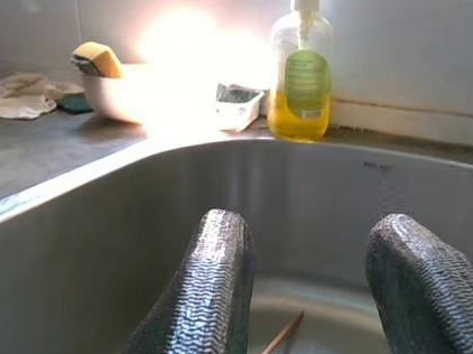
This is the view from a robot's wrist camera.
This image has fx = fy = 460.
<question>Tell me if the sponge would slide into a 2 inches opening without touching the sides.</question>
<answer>Yes.</answer>
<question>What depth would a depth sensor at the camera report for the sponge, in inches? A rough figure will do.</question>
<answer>20 inches.</answer>
